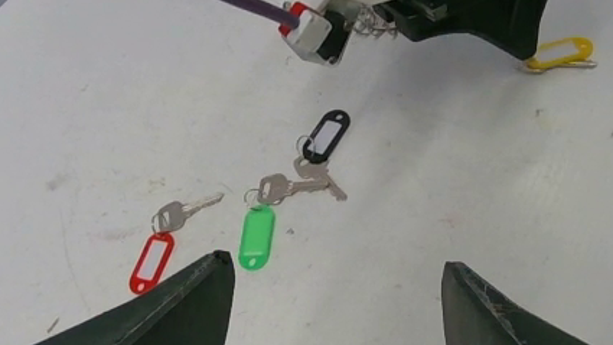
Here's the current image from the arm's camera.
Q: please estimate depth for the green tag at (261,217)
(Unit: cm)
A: approximately 40.1 cm
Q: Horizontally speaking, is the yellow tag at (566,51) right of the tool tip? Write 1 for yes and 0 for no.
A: 1
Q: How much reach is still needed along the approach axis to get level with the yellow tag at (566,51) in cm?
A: approximately 26.5 cm
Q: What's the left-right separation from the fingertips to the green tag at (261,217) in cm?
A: left: 6.2 cm
